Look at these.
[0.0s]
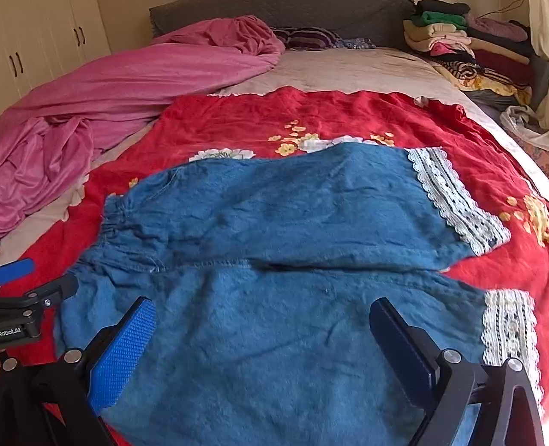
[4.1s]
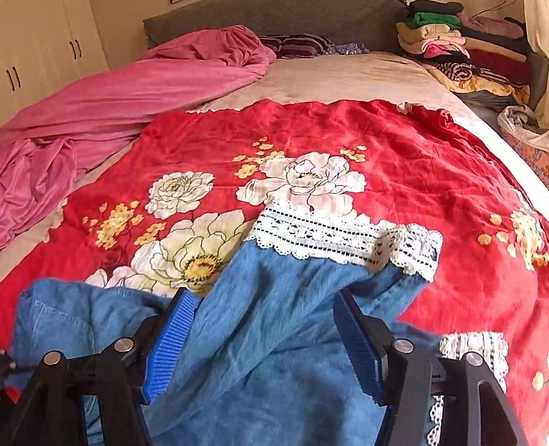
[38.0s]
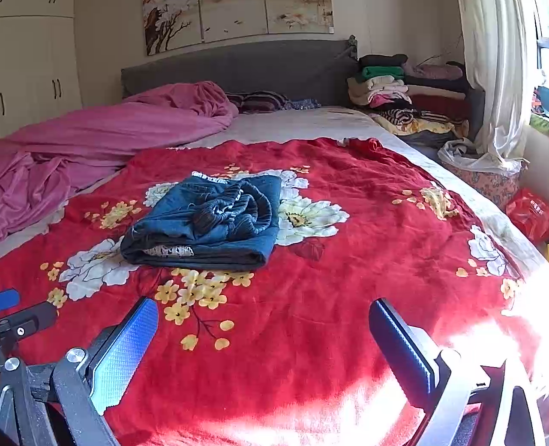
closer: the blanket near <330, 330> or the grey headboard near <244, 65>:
The blanket
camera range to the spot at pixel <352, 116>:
139 cm
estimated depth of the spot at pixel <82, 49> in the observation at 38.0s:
187 cm
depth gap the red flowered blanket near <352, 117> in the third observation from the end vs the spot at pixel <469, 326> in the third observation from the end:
33 cm
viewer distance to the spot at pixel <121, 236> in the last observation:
36 cm
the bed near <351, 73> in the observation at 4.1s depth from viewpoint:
93 cm
